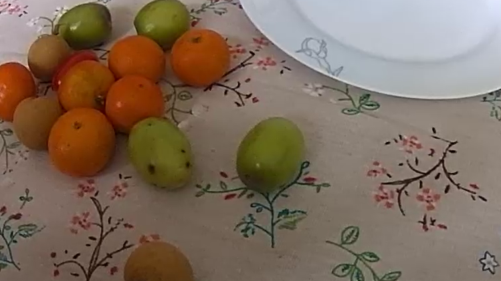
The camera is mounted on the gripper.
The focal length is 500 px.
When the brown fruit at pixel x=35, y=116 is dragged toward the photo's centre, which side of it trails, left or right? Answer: left
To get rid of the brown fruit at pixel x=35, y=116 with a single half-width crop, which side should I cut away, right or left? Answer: left
